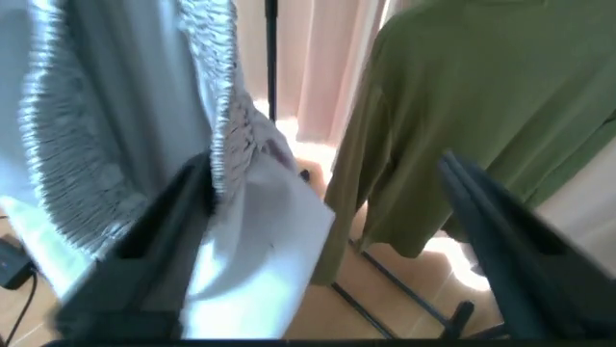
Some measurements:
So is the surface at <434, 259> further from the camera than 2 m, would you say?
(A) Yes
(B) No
B
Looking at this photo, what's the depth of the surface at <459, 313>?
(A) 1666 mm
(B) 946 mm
B
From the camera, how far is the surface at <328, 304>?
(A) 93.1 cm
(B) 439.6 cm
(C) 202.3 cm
A
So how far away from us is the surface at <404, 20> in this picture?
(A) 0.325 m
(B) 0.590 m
A
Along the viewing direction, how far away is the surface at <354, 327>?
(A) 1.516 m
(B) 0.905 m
B
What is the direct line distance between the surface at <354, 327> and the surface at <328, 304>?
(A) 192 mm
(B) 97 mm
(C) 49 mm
B
